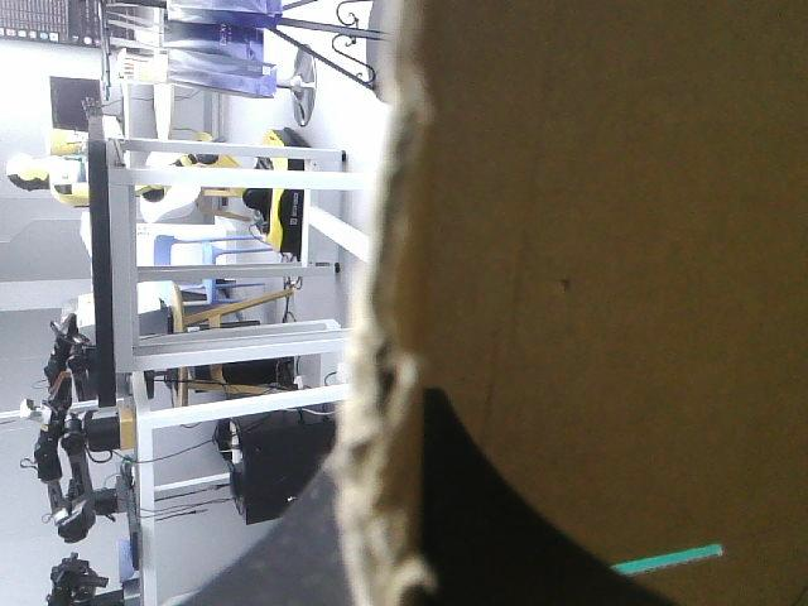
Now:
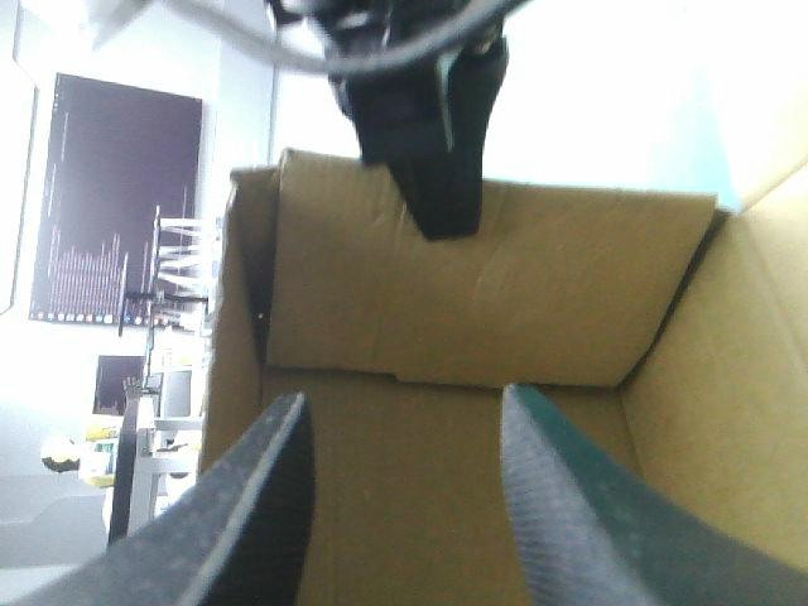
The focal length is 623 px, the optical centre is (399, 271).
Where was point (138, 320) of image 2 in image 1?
[87, 40]
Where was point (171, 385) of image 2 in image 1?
[134, 108]
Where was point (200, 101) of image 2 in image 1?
out of view
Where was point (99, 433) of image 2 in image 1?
[64, 147]
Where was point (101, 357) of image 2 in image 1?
[53, 78]
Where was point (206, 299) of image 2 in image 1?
[164, 2]
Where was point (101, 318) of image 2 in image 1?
[46, 35]
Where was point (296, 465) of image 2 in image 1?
on the gripper
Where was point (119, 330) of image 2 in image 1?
[68, 46]
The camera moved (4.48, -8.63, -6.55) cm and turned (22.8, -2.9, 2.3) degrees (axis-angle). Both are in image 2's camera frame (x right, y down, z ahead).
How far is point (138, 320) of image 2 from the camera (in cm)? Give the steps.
In image 1: (87, 40)
Lens distortion: small
Without the rotation = (87, 40) rotated by (-22.8, 2.9, -2.3) degrees = (139, 311)
Disparity in y = 311 - 320 = -9 px, too small to triangulate
Estimated depth ≈ 480.7 cm
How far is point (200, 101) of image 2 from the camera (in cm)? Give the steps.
In image 1: out of view, so can't triangulate
Estimated depth ≈ 458.6 cm
